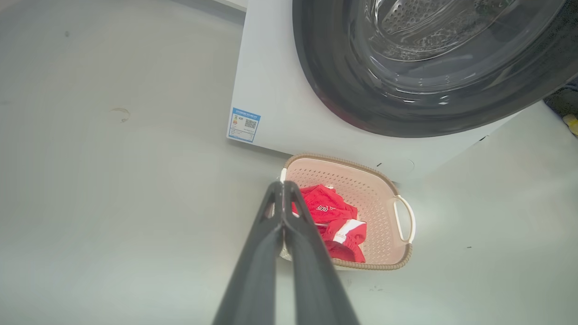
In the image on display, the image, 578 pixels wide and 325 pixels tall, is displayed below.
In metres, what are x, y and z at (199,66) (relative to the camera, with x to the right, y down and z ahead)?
(-0.304, -0.327, 0.779)

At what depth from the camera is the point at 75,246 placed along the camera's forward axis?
15.68 inches

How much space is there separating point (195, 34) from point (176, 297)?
0.891m

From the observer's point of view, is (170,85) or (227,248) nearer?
(227,248)

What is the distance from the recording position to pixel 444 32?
0.379 metres

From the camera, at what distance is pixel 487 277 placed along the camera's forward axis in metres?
0.659

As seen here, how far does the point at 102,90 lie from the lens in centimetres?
60.7

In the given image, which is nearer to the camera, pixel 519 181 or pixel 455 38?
pixel 455 38

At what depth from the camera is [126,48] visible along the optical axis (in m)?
0.724

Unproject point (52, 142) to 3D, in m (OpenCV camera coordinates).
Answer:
(-0.534, -0.046, 0.489)

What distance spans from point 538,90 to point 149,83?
0.878 m

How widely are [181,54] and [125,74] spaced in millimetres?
202

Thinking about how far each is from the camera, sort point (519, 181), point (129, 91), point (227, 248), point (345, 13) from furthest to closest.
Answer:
point (519, 181)
point (129, 91)
point (227, 248)
point (345, 13)

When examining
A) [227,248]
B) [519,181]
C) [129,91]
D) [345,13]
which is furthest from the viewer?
[519,181]

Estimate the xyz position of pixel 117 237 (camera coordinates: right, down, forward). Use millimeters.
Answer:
(-336, 148, 429)

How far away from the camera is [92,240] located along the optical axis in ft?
1.357

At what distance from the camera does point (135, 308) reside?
0.374 metres

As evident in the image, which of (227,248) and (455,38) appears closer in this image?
(455,38)

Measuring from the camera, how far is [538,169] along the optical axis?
1166 mm

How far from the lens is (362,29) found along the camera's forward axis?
0.375 meters

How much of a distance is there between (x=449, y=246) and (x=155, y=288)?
795mm

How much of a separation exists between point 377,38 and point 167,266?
56.8 centimetres

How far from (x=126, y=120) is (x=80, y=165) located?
0.507ft
